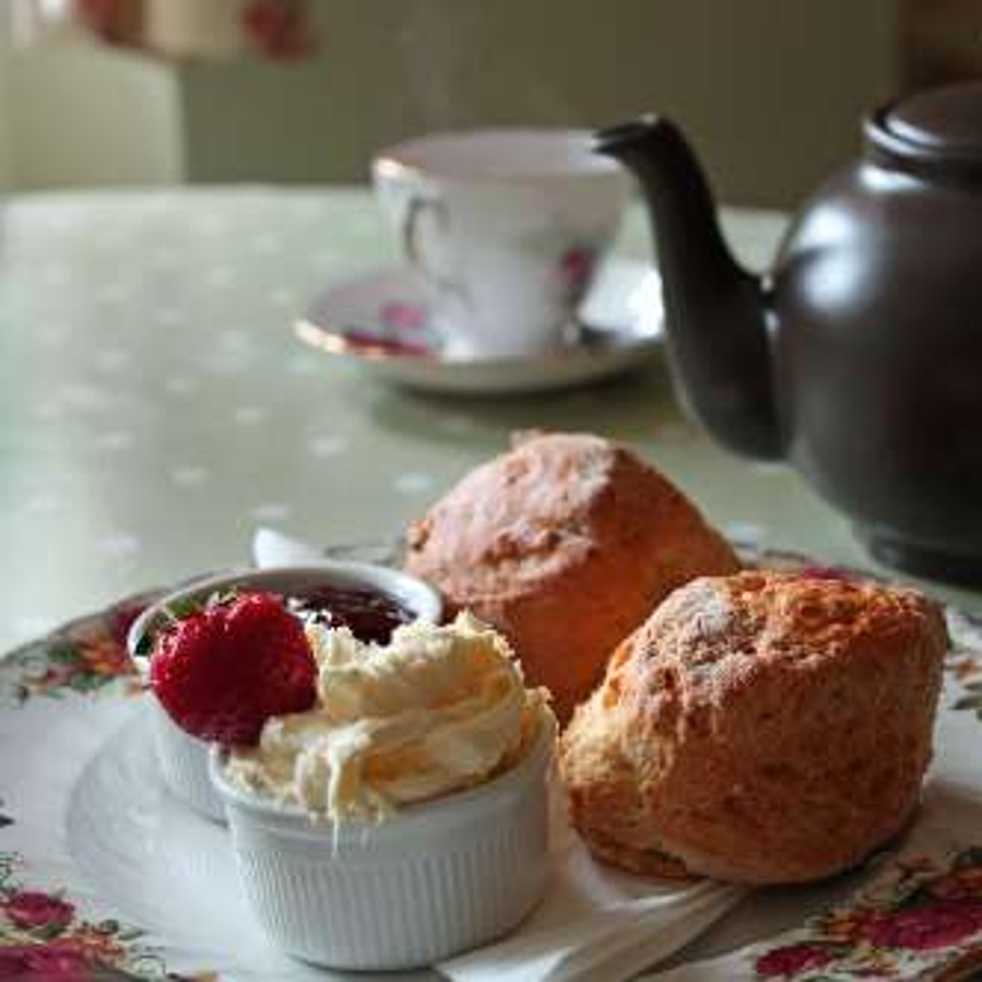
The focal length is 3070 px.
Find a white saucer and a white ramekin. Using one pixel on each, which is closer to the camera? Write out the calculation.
White saucer: at (427, 359), depth ≈ 98.2 cm
White ramekin: at (394, 871), depth ≈ 64.9 cm
Comparison: 64.9 < 98.2
Closer: white ramekin
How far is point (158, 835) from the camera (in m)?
0.702
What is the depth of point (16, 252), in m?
1.158
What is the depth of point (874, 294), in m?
0.808
